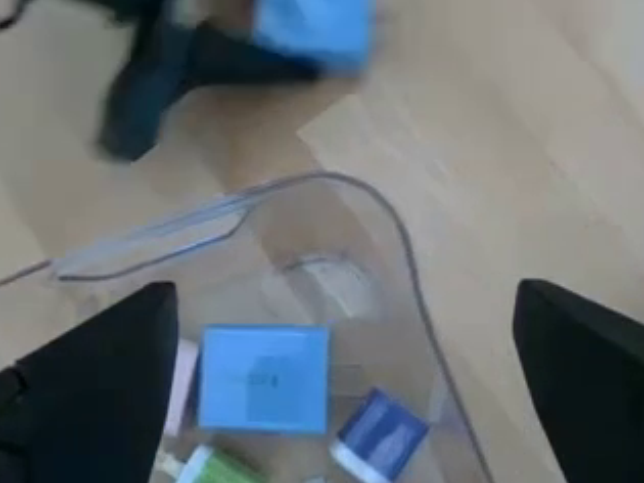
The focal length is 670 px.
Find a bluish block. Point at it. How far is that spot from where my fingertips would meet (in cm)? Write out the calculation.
Where the fingertips would meet: at (355, 310), depth ≈ 10.9 cm
Bluish block: at (315, 13), depth ≈ 32.5 cm
Forward = object depth - fingertip depth = 32.5 - 10.9 = 21.6 cm
Right of the fingertips ≈ 0.2 cm
Down from the fingertips ≈ -10.8 cm
Distance = √(forward² + right² + down²) = √(21.6² + 0.2² + (-10.8)²) = 24.2 cm
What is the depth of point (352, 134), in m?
0.34
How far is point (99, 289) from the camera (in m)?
0.33
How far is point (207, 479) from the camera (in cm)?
27.7
